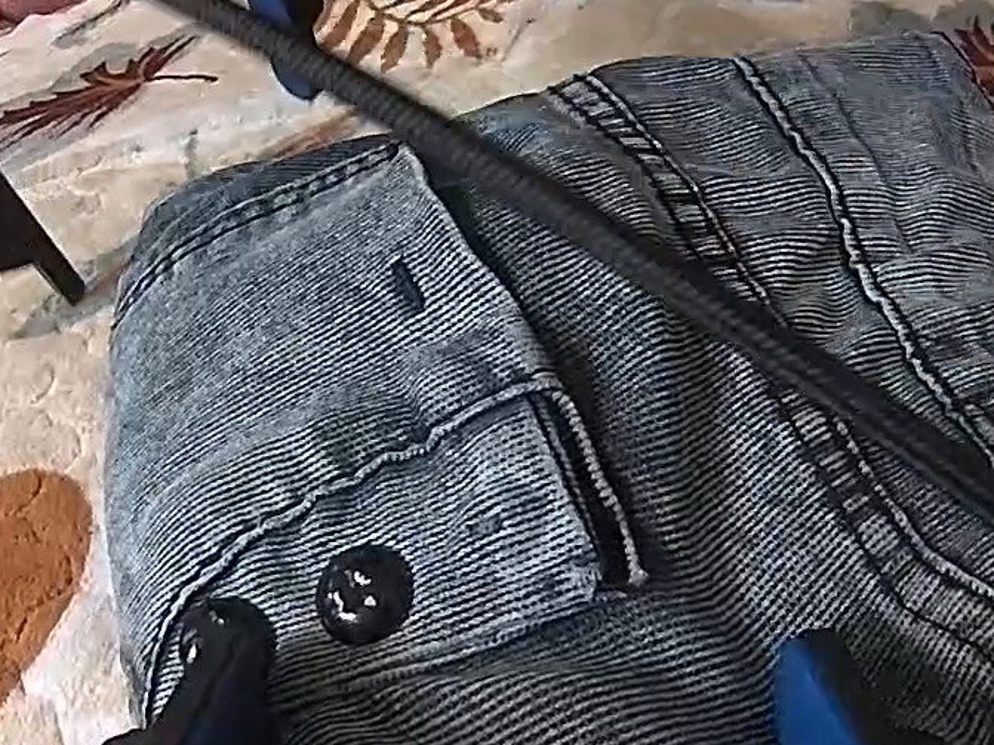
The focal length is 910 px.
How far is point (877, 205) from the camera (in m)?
0.168
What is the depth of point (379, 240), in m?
0.157
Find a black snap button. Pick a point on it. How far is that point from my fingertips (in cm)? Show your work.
Where the fingertips would meet: pixel (517, 649), depth ≈ 13.1 cm
Black snap button: pixel (362, 599), depth ≈ 12.0 cm
Forward = object depth − fingertip depth = 12.0 − 13.1 = -1.1 cm
Right of the fingertips ≈ -2.1 cm
Down from the fingertips ≈ -1.0 cm
Straight-line distance = √(forward² + right² + down²) = √((-1.1)² + (-2.1)² + (-1.0)²) = 2.6 cm
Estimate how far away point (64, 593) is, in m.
0.178
